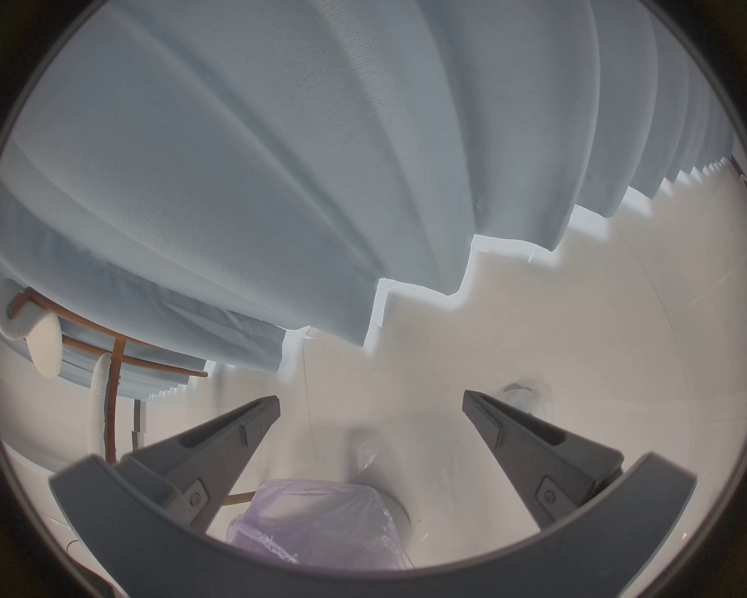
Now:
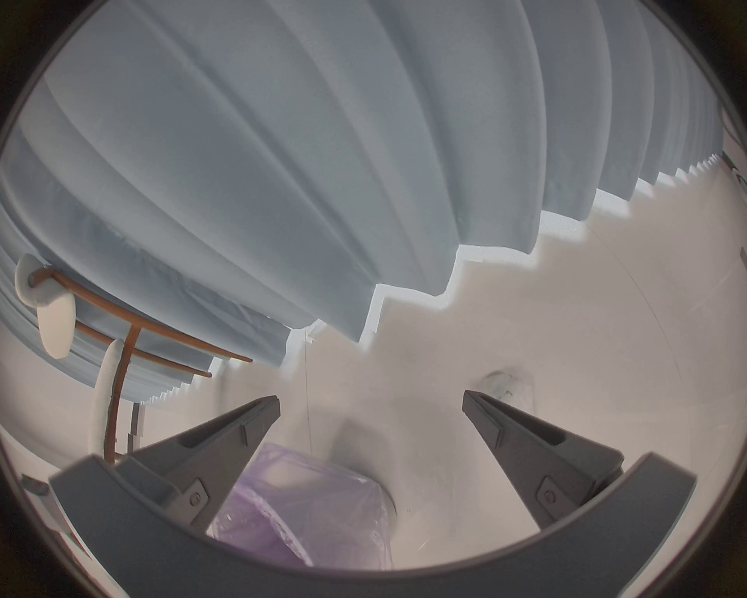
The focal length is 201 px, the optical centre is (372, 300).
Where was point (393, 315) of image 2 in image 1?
[399, 314]
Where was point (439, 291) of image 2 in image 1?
[453, 289]
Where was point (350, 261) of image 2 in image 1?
[350, 256]
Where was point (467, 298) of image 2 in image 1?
[483, 297]
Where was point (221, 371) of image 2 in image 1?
[217, 370]
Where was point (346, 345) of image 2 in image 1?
[348, 350]
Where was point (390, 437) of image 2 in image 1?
[398, 446]
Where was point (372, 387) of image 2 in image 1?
[377, 394]
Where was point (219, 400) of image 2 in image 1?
[218, 398]
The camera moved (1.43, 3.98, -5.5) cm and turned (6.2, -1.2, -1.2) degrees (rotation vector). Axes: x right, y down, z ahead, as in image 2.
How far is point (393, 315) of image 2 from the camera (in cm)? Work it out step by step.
Match in image 1: (399, 314)
Lens distortion: small
With the camera's turn undone = (399, 314) rotated by (-6.2, 1.2, 1.2) degrees = (403, 337)
Disparity in y = 337 - 315 = 22 px
Pixels from centre = 337 - 300 = 37 px
Depth = (focal length × move down - pixels from centre × move ahead) / disparity = (201 × 3.98 - 37 × (-5.5)) / 22 = (799.98 - (-203.5)) / 22 = 1003.48 / 22 = 45.6 cm
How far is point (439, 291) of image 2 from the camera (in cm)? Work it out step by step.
Match in image 1: (453, 289)
Lens distortion: small
With the camera's turn undone = (453, 289) rotated by (-6.2, 1.2, 1.2) degrees = (458, 313)
Disparity in y = 313 - 291 = 22 px
Pixels from centre = 313 - 300 = 13 px
Depth = (focal length × move down - pixels from centre × move ahead) / disparity = (201 × 3.98 - 13 × (-5.5)) / 22 = (799.98 - (-71.5)) / 22 = 871.48 / 22 = 39.6 cm
